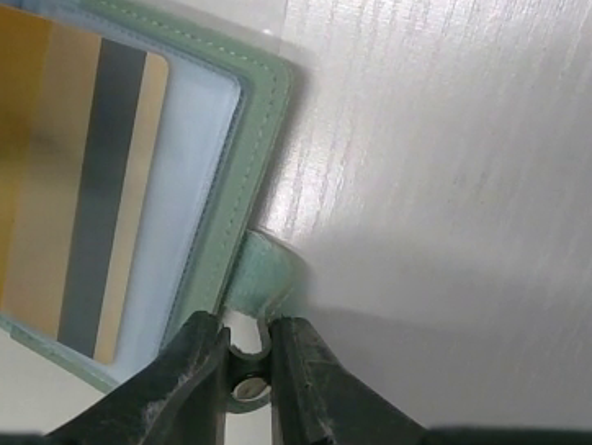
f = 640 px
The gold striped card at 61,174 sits 16.6 cm from the camera.
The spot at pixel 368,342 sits 15.9 cm from the camera.
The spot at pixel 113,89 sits 15.8 cm from the camera.
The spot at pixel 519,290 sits 14.6 cm from the camera.
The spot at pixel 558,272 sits 14.2 cm from the camera.
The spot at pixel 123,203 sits 16.3 cm from the camera.
